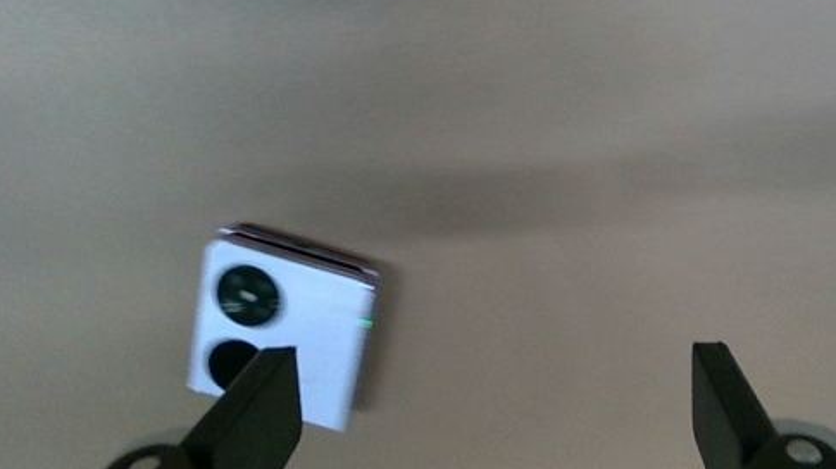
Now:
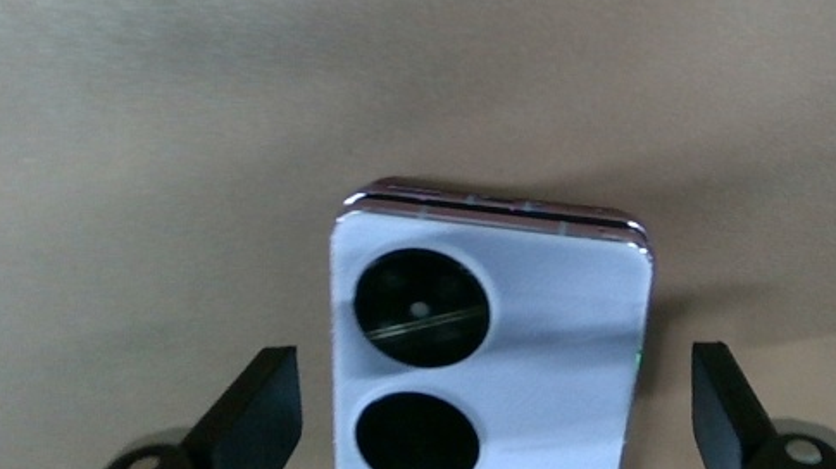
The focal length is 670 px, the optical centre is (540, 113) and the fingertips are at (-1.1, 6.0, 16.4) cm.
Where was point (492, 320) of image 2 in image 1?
[285, 308]
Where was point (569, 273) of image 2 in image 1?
[328, 291]
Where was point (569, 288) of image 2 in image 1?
[327, 299]
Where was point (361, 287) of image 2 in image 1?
[220, 280]
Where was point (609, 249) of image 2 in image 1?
[349, 282]
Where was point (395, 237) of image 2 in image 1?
[241, 258]
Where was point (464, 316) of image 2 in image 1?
[270, 303]
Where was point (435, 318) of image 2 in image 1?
[255, 302]
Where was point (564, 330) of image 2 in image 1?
[321, 319]
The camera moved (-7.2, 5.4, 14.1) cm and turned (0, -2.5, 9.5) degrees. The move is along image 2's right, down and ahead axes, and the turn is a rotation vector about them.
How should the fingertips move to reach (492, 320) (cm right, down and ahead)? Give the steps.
In image 1: (285, 308)
Lens distortion: small
Without the rotation = (285, 308) rotated by (0, 2.5, -9.5) degrees = (353, 342)
Parallax in x = 353 - 492 = -139 px
Pixels from centre = 353 - 540 = -187 px
Depth = (focal length * move right - pixels from centre * move ahead) / parallax = (670 * (-7.2) - (-187) * 14.1) / (-139) = (-4824 - (-2636.7)) / (-139) = -2187.3 / (-139) = 15.7 cm
Right of the camera = (x - centre x) * depth / focal length = (492 - 540) * 15.7 / 670 = -1.1 cm
Down from the camera = (y - centre y) * depth / focal length = (320 - 113) * 15.7 / 670 = 4.9 cm
From the fingertips = (right, down, depth) - fingertips = (-1.1, 4.9, 15.7) - (-1.1, 6.0, 16.4) = (0.0, -1.1, -0.7) cm
Would closing now pinch that exact spot? maybe
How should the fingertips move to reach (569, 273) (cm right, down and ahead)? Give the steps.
In image 1: (328, 291)
Lens distortion: small
Without the rotation = (328, 291) rotated by (0, 2.5, -9.5) degrees = (391, 319)
Parallax in x = 391 - 569 = -178 px
Pixels from centre = 391 - 540 = -149 px
Depth = (focal length * move right - pixels from centre * move ahead) / parallax = (670 * (-7.2) - (-149) * 14.1) / (-178) = (-4824 - (-2100.9)) / (-178) = -2723.1 / (-178) = 15.3 cm
Right of the camera = (x - centre x) * depth / focal length = (569 - 540) * 15.3 / 670 = 0.7 cm
Down from the camera = (y - centre y) * depth / focal length = (273 - 113) * 15.3 / 670 = 3.7 cm
From the fingertips = (right, down, depth) - fingertips = (0.7, 3.7, 15.3) - (-1.1, 6.0, 16.4) = (1.8, -2.3, -1.1) cm
Would closing now pinch that exact spot? no
